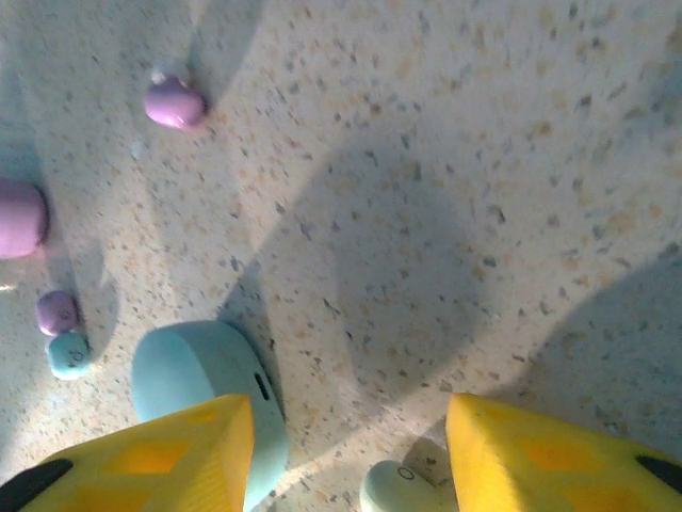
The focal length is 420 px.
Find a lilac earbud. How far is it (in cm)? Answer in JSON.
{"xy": [55, 308], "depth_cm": 19.1}
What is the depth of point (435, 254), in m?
0.100
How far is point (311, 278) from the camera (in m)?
0.121
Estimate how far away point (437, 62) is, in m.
0.098
